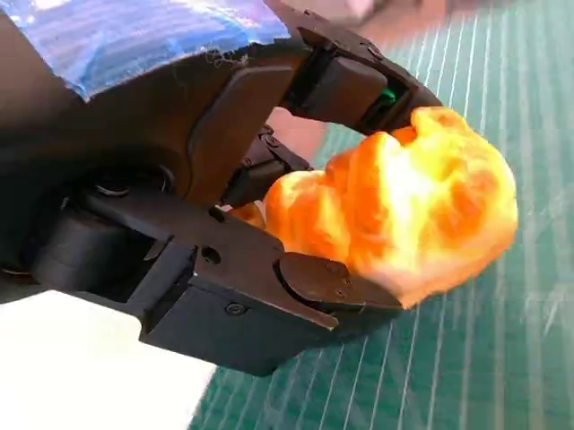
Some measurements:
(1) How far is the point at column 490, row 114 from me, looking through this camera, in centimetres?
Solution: The depth is 19.8 centimetres.
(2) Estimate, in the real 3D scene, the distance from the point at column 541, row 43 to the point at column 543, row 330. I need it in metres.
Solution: Around 0.192 metres, point to point.
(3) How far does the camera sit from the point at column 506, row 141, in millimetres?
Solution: Looks like 177 millimetres.
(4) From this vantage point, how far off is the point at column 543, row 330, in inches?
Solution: Around 4.4 inches.
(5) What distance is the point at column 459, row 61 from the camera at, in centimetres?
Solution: About 25.3 centimetres.
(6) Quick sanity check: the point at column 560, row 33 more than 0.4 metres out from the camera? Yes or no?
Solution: No
